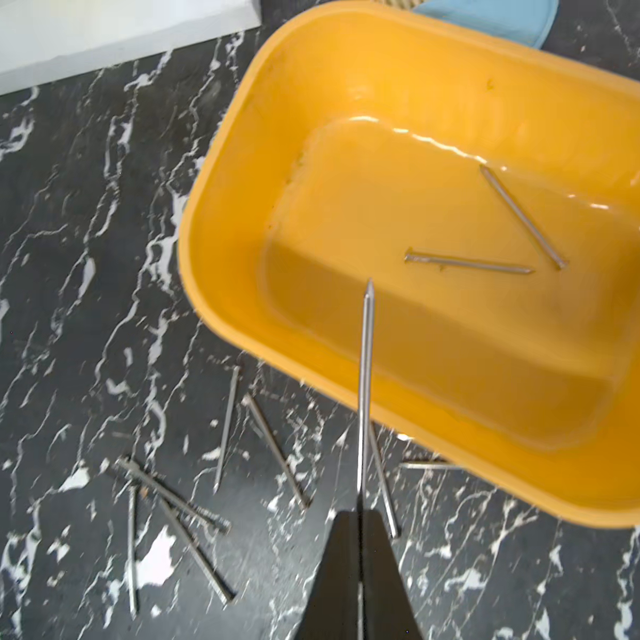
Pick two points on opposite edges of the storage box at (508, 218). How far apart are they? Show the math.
Actual size: about 16.7 cm
Edges: (411, 437), (578, 63)
Apparent size = sqrt((578 - 411)^2 + (437 - 63)^2) = 410 px
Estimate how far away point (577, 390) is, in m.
0.197
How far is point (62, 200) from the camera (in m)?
0.270
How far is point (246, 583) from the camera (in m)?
0.215
